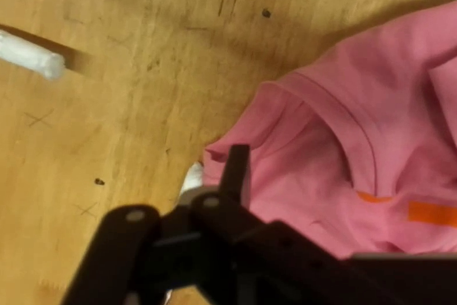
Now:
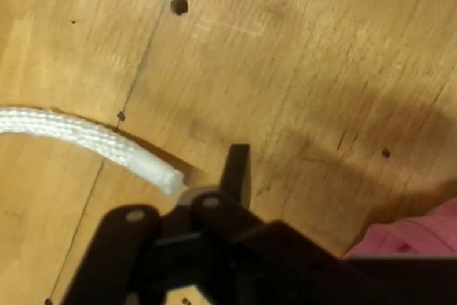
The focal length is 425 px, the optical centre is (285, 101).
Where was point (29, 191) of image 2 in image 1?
out of view
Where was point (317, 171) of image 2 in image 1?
[202, 39]
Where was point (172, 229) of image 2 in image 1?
on the gripper
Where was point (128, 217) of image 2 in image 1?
on the gripper
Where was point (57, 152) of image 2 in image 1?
out of view
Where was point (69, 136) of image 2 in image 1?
out of view
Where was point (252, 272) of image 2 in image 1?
on the gripper
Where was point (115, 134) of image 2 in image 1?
out of view
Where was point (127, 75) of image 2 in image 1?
out of view
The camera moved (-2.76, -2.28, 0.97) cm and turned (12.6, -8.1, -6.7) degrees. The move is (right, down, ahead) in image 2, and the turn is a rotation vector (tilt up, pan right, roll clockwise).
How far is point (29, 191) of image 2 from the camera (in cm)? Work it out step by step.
Same point in image 1: out of view, so can't triangulate
Estimated depth ≈ 24.9 cm
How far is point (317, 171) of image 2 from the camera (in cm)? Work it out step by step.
Same point in image 1: (202, 39)
Lens distortion: small
Corrected for the turn = (202, 39) rotated by (-12.6, 8.1, 6.7) degrees = (266, 128)
Parallax in x = 266 − 317 = -51 px
Pixels from centre = 266 − 285 = -19 px
Depth = (focal length × move right − pixels from centre × move ahead) ÷ parallax = (425 × (-2.76) − (-19) × 0.97) ÷ (-51) = (-1173 − (-18.43)) ÷ (-51) = -1154.57 ÷ (-51) = 22.6 cm
